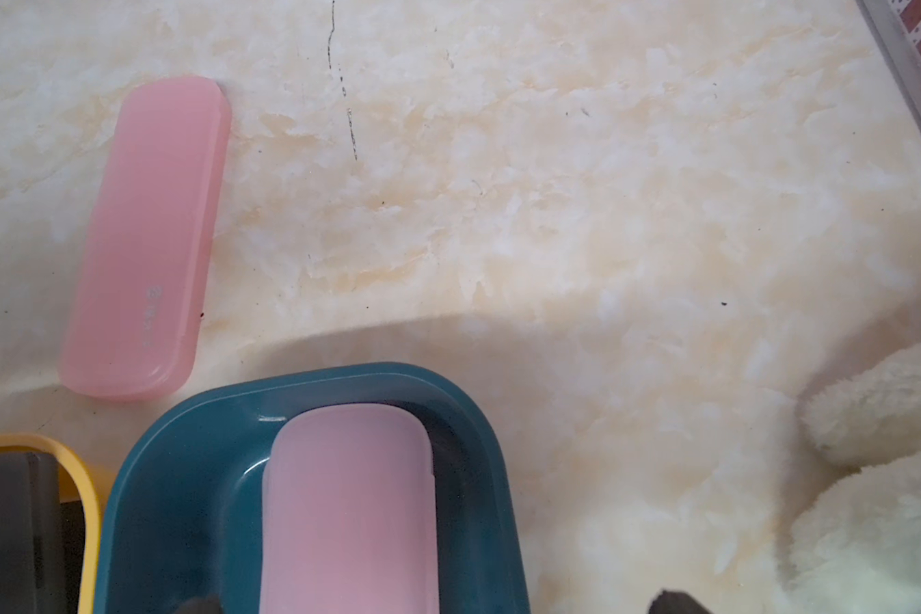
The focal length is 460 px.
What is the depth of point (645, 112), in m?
0.310
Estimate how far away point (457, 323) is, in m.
0.276
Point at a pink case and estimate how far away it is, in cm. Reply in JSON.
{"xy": [132, 333], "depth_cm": 27.7}
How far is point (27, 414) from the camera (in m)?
0.286
